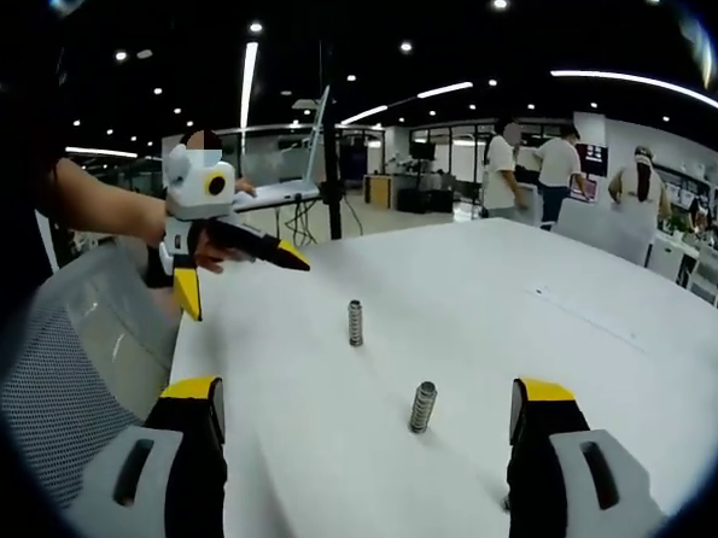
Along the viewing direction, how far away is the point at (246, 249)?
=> 29.5 cm.
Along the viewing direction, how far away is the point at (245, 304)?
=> 39.4 cm.
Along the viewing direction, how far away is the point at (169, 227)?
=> 21.0 cm.
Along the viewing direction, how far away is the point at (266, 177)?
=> 529.9 cm.
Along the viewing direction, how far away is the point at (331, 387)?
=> 23.7 cm.
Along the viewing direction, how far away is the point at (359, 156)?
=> 562.1 cm.
